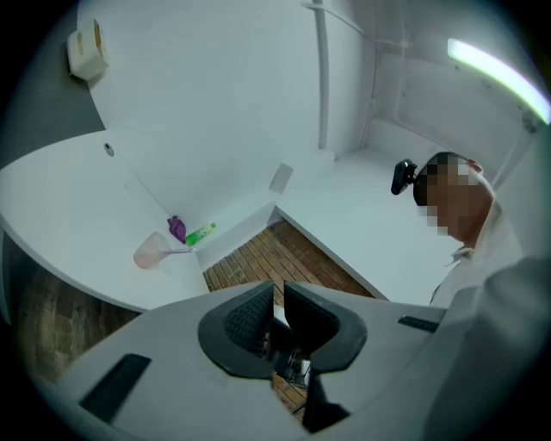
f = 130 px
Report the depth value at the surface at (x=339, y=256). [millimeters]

641 mm

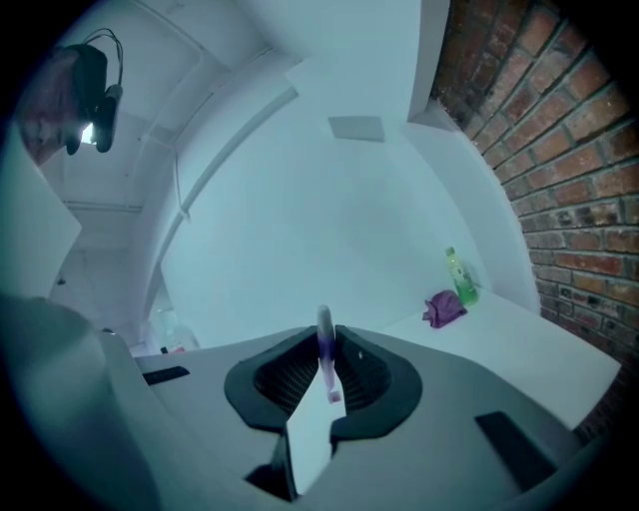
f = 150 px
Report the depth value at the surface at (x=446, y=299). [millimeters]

429 mm

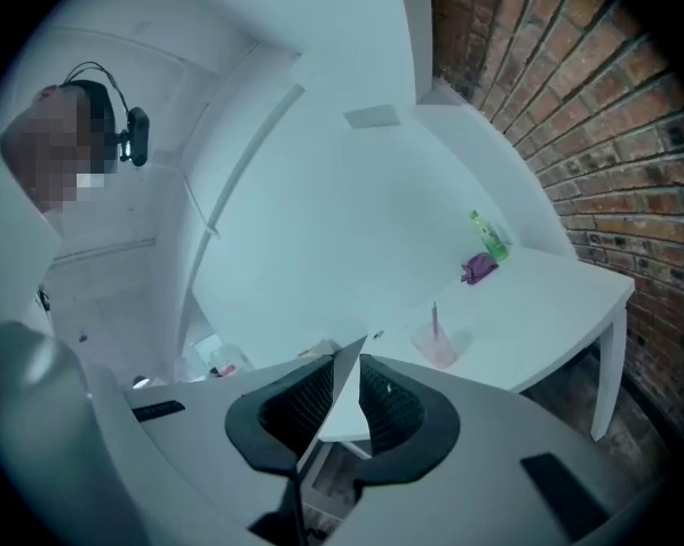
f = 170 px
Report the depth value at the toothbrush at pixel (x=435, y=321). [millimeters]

301 mm

